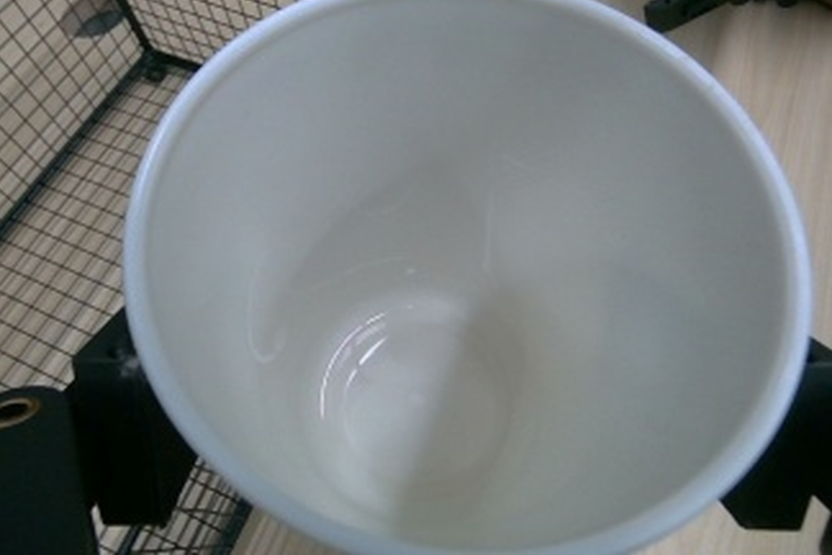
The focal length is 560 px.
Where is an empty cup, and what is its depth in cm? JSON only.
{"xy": [476, 258], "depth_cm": 10.1}
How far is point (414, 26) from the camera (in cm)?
6.7
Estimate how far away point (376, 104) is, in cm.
7.5
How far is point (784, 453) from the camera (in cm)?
6.9
